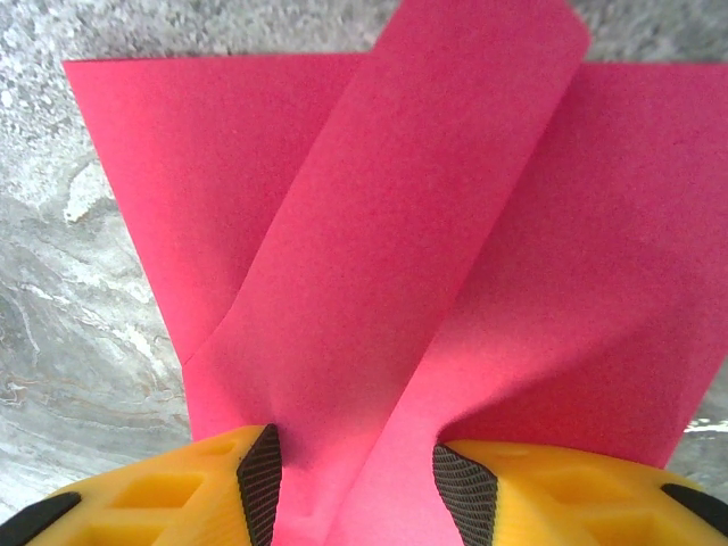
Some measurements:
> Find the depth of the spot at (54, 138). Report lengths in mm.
81 mm from the camera.
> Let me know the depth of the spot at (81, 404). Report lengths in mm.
Approximately 143 mm.
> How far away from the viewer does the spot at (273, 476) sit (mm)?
Somewhere near 89 mm.
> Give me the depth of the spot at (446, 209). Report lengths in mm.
Close to 62 mm.
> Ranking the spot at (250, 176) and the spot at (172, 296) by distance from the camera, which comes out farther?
The spot at (172, 296), I'd say.
